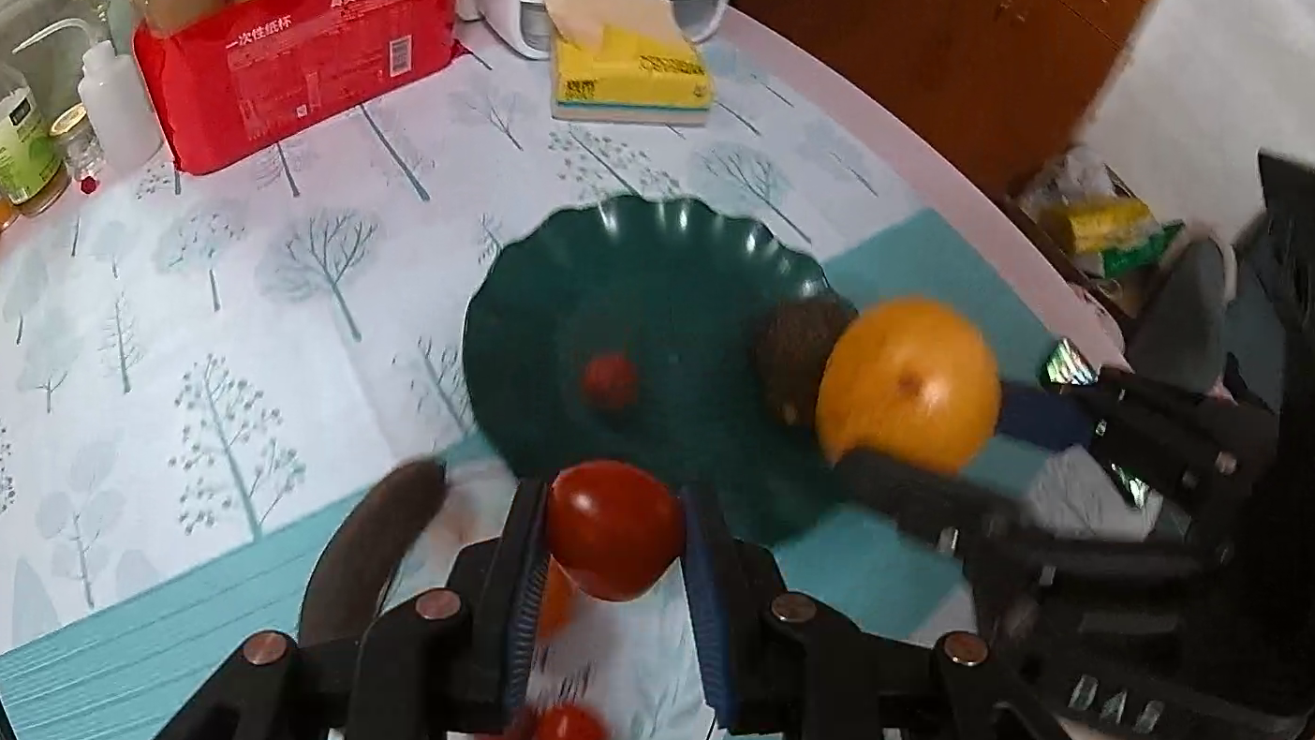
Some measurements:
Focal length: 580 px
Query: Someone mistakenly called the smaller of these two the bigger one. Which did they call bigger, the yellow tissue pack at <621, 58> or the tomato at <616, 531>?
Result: The tomato
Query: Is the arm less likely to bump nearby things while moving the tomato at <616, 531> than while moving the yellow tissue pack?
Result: Yes
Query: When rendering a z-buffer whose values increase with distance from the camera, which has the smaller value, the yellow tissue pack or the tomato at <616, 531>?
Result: The tomato
